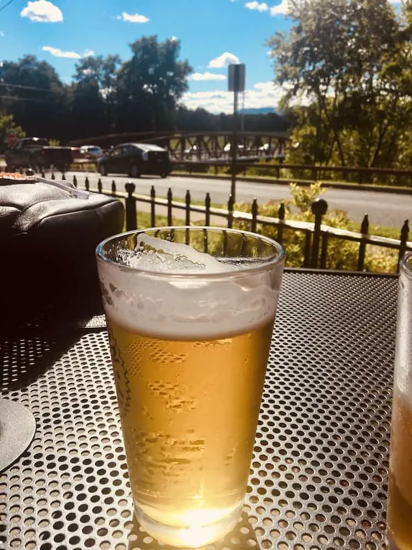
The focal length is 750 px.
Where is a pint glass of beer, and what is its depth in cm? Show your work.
Pixel: (189, 369)
Edge pixels: (187, 545), (191, 226)
Span in pixels = √((191 − 187)² + (545 − 226)²) = 319 px
True span ≈ 15.0 cm
Distance = focal length × true span / span in pixels = 750 × 15.0 / 319 = 35.3 cm
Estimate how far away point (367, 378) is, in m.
0.426
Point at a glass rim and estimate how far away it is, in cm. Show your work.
Pixel: (206, 275)
Edge pixels: (95, 252), (283, 257)
Span in pixels = √((283 − 95)² + (257 − 252)²) = 188 px
True span ≈ 8.8 cm
Distance = focal length × true span / span in pixels = 750 × 8.8 / 188 = 35.1 cm
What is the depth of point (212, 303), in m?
0.347
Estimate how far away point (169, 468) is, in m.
0.354
